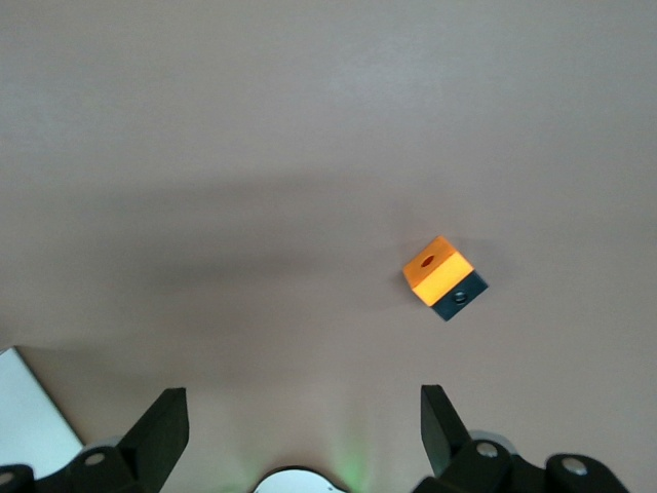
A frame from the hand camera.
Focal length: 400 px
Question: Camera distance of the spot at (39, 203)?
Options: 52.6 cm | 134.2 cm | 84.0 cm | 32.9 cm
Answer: 52.6 cm

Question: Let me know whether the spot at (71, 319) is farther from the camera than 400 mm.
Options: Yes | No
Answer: Yes

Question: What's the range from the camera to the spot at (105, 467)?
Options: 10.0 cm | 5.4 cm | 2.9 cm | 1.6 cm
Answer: 10.0 cm

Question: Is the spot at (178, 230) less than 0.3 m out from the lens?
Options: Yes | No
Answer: No

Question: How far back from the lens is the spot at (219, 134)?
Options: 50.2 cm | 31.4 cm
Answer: 50.2 cm

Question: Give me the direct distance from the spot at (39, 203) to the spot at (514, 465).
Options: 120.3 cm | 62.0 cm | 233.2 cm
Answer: 62.0 cm

